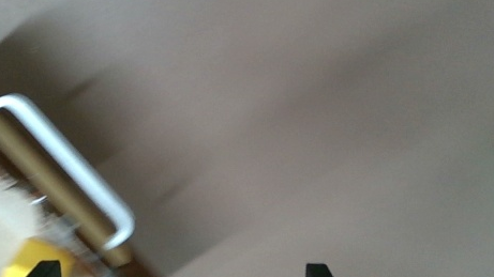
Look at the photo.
For the yellow block at column 36, row 250 to stay on its side of the gripper but get farther away, must it move right or left in the camera's view? Answer: Left.
In a 1x2 grid whose cells are indexed by increasing x, which cell contains the white handle at column 15, row 103, column 1 or column 0? Answer: Column 0.
